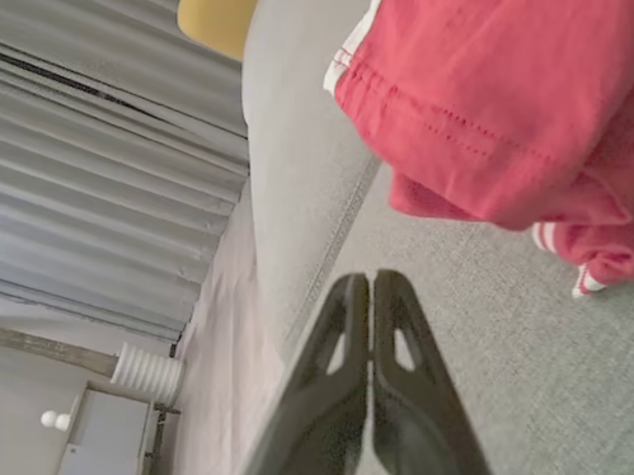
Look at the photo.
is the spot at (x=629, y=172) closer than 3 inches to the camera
no

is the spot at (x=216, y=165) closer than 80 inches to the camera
no

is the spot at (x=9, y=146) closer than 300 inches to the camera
yes

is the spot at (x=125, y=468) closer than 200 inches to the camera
yes

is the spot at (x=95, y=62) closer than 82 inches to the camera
no

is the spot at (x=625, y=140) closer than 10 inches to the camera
yes

